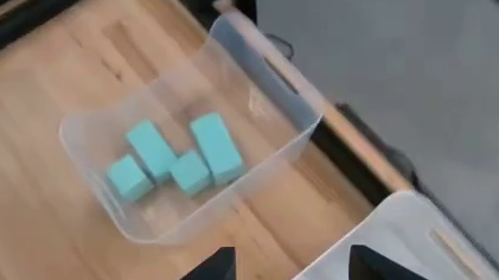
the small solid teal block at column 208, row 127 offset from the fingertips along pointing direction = 10.5 in
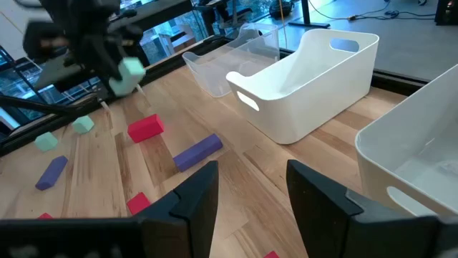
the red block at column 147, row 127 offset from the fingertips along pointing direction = 12.5 in
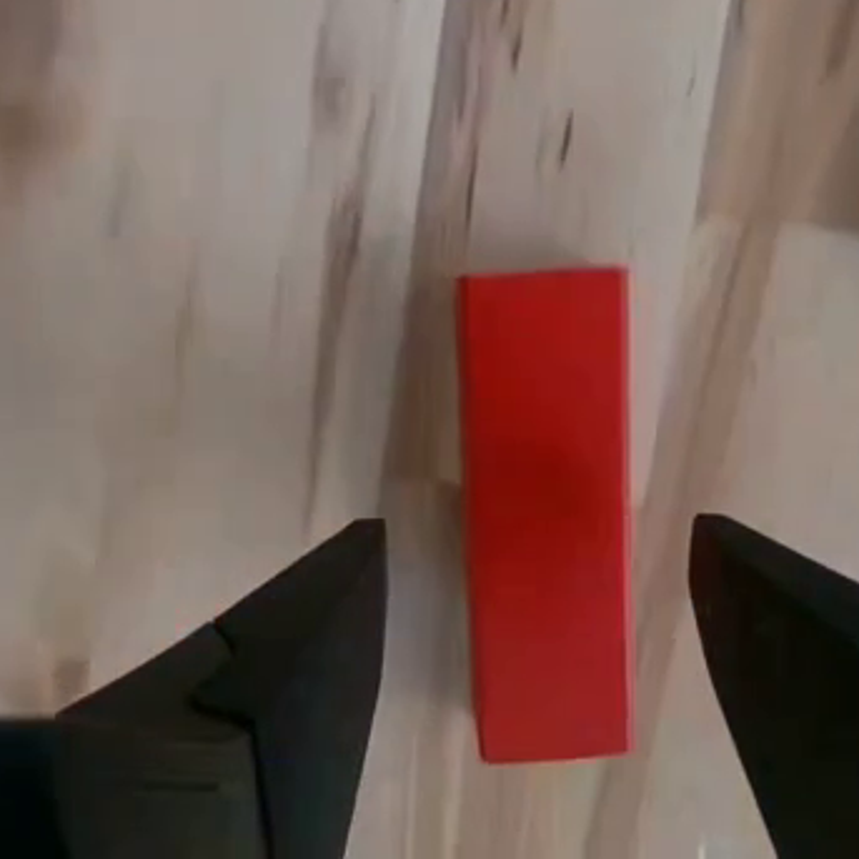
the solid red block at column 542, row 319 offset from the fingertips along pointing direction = 0.7 in
